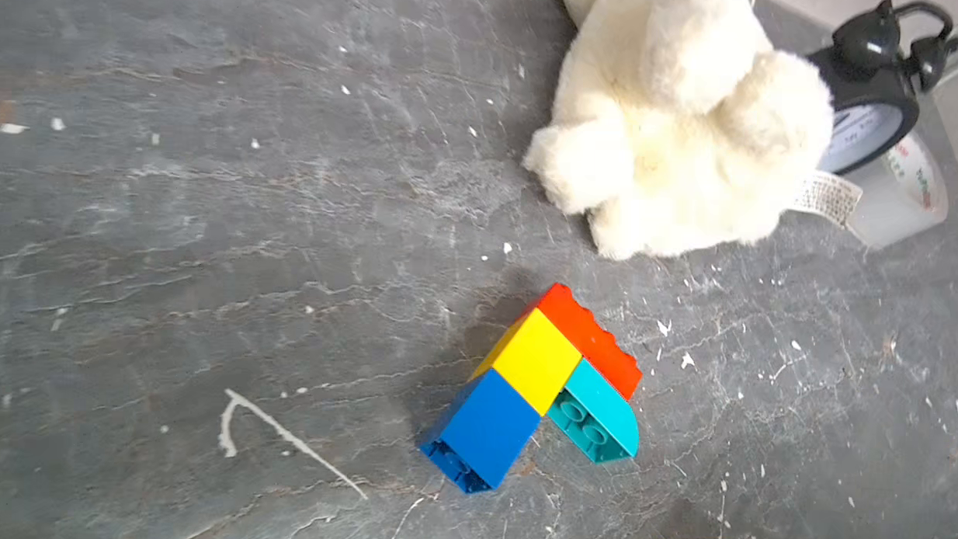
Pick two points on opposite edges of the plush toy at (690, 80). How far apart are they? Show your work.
Physical size ≈ 13.2 cm
Endpoints: (559, 80), (820, 80)
Size in the image = 820 - 559 = 261 px
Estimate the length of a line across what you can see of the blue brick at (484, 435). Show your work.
Physical size ≈ 3.5 cm
Endpoints: (449, 407), (515, 460)
Size in the image = sqrt((515 - 449)^2 + (460 - 407)^2) = 85 px
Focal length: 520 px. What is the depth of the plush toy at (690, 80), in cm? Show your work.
Distance from the camera = focal length * physical size / size in the image = 520 * 13.2 / 261 = 26.3 cm
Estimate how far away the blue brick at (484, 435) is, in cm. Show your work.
Distance from the camera = focal length * physical size / size in the image = 520 * 3.5 / 85 = 21.4 cm
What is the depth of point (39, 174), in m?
0.20
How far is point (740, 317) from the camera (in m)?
0.36
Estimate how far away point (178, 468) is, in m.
0.20
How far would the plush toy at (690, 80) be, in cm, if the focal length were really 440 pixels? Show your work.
Distance from the camera = focal length * physical size / size in the image = 440 * 13.2 / 261 = 22.3 cm
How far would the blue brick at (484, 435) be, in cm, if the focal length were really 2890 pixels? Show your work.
Distance from the camera = focal length * physical size / size in the image = 2890 * 3.5 / 85 = 119.0 cm
